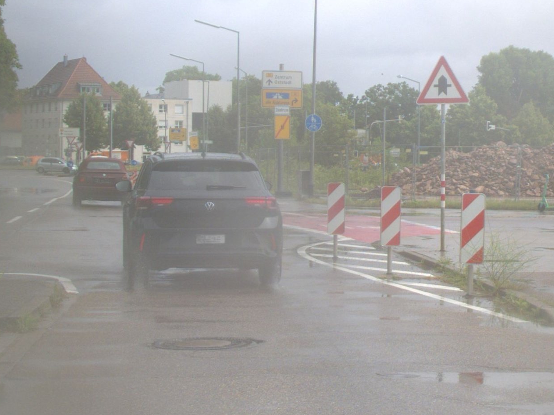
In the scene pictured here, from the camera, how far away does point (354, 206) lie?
74.0ft

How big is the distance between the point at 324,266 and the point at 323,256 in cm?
15

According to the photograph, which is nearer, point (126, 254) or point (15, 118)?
point (126, 254)

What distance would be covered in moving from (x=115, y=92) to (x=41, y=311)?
3.81 meters

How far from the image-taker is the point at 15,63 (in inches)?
2589

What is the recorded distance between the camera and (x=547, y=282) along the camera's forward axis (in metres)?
16.1

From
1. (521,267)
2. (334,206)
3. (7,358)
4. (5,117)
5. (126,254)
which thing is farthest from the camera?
(5,117)

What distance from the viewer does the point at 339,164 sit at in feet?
63.7

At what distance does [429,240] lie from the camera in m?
19.3

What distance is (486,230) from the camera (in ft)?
53.3

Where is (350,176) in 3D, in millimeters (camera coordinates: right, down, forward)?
(932, -386, 19377)

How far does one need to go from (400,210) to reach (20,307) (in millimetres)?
6774

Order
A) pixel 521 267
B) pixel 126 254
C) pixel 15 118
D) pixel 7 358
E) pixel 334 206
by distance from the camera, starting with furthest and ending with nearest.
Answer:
1. pixel 15 118
2. pixel 334 206
3. pixel 521 267
4. pixel 126 254
5. pixel 7 358

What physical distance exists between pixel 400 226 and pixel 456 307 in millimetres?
3302

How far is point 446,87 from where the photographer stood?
23114 millimetres

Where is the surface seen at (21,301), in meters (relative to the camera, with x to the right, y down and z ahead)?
(-2.41, 0.88, 14.52)

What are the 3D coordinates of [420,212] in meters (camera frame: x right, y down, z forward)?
(1.83, 0.07, 19.36)

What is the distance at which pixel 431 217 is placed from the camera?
761 inches

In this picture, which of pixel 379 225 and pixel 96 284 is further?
pixel 379 225

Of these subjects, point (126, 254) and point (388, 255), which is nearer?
point (126, 254)

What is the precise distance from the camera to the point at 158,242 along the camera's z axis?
1668 cm

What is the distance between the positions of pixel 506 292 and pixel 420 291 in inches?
125

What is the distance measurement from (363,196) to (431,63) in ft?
12.7
